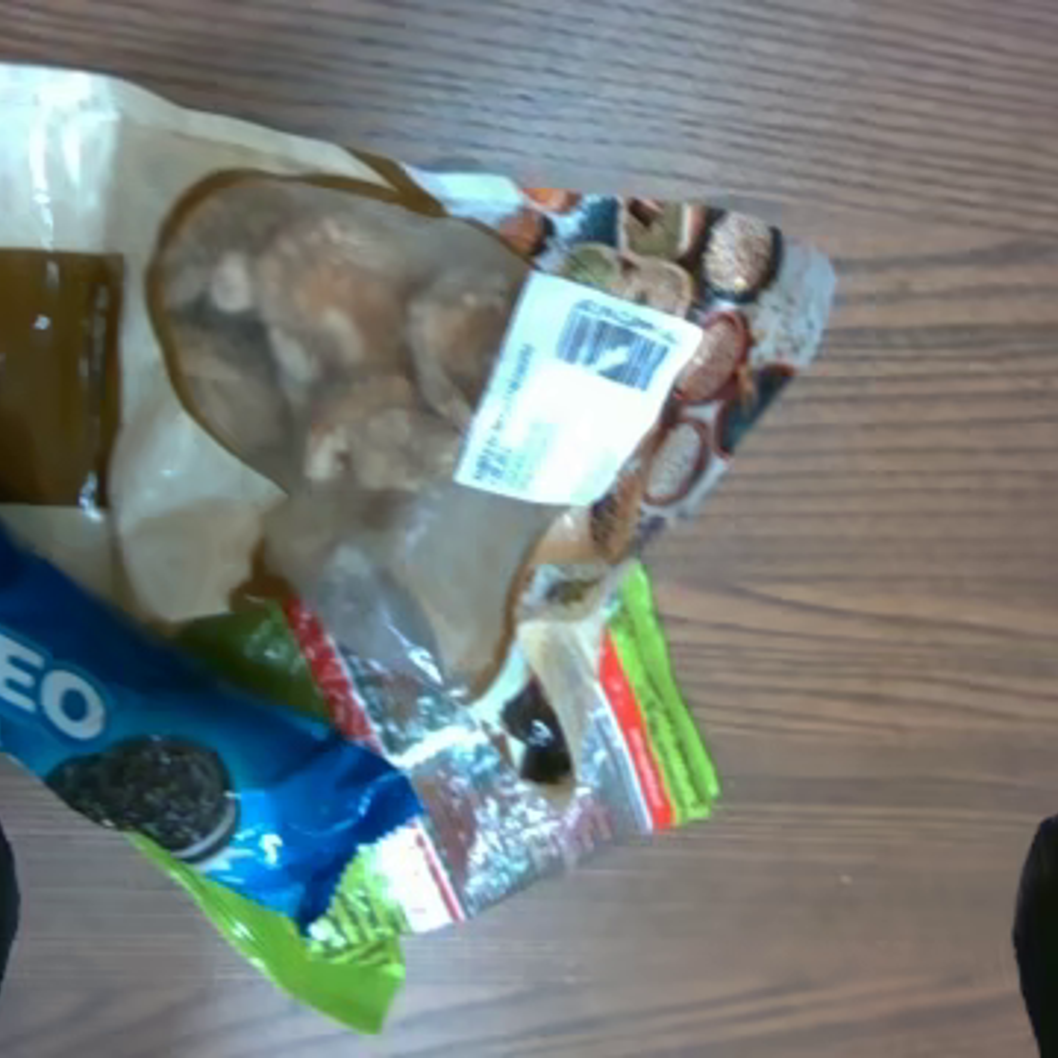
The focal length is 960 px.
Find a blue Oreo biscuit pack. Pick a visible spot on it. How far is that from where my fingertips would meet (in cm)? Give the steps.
Where the fingertips would meet: at (497, 872), depth: about 9.5 cm
Blue Oreo biscuit pack: at (168, 753), depth: about 22.8 cm
Ahead = object depth - fingertip depth = 22.8 - 9.5 = 13.3 cm
Right of the fingertips: about -8.0 cm
Down from the fingertips: about 1.9 cm
Straight-line distance = sqrt(ahead^2 + right^2 + down^2) = sqrt(13.3^2 + (-8.0)^2 + 1.9^2) = 15.6 cm
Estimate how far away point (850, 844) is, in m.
0.359
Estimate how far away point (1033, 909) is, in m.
0.086
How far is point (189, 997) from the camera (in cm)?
33.6
